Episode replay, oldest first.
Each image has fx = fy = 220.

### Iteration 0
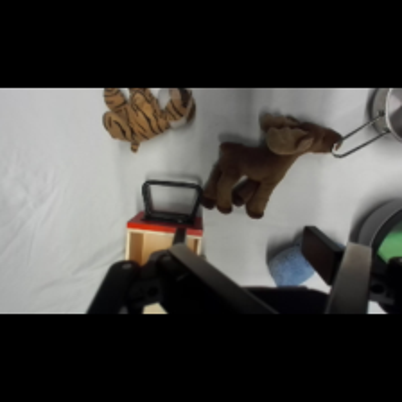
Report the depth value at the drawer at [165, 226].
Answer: Around 13.4 in
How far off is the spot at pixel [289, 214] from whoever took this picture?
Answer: Around 16.5 in
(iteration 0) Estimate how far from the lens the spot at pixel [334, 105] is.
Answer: Around 14.4 in

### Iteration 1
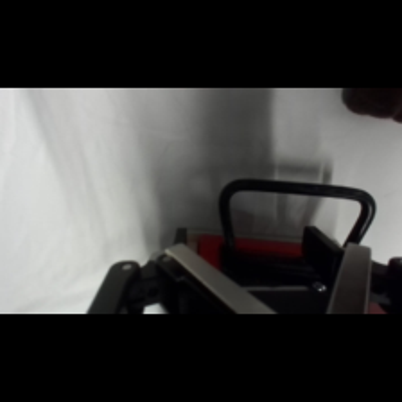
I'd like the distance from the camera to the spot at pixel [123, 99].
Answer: Around 6.6 in
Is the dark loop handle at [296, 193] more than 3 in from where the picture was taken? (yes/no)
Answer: Yes
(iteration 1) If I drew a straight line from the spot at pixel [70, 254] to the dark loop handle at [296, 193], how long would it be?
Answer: Around 8.7 in
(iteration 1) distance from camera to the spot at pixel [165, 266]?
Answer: Around 4.0 in
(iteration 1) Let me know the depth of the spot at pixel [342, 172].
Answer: Around 7.4 in
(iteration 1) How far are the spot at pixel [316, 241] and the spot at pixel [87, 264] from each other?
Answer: Around 8.3 in
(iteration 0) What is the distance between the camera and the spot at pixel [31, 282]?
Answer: Around 18.3 in
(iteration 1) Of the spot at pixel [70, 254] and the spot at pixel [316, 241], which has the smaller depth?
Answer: The spot at pixel [316, 241]
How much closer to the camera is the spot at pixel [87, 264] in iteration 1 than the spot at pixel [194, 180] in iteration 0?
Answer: 7.2 in
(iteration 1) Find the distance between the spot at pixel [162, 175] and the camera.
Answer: Around 7.4 in
